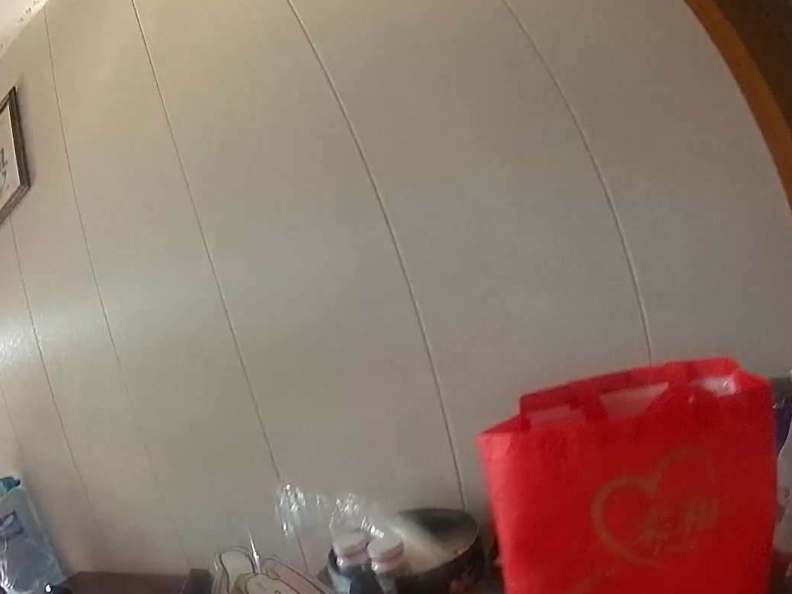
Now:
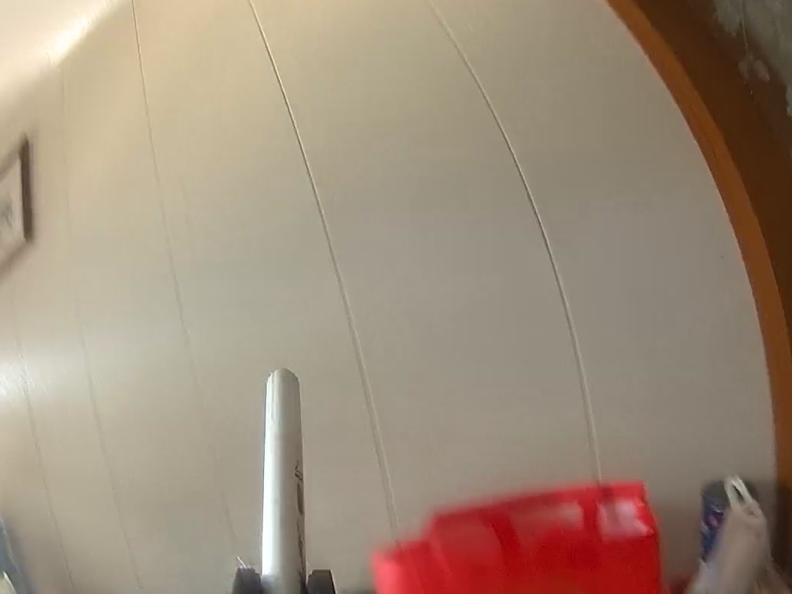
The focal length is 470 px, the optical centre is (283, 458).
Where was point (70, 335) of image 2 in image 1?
[80, 273]
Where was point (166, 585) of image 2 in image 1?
[202, 522]
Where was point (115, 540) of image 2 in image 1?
[144, 481]
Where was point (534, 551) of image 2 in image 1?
[651, 416]
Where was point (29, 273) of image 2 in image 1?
[30, 218]
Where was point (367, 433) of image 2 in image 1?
[414, 337]
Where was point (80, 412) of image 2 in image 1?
[96, 351]
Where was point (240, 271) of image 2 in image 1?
[262, 182]
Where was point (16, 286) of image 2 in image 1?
[17, 234]
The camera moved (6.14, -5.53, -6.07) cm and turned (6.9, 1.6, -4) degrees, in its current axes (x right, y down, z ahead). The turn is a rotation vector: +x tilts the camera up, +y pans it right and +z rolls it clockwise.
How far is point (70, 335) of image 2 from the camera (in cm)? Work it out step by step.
Match in image 1: (80, 273)
Lens distortion: too large to triangulate
Depth by eye ≈ 127.3 cm
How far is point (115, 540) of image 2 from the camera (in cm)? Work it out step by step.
Match in image 1: (144, 481)
Lens distortion: too large to triangulate
Depth by eye ≈ 131.2 cm
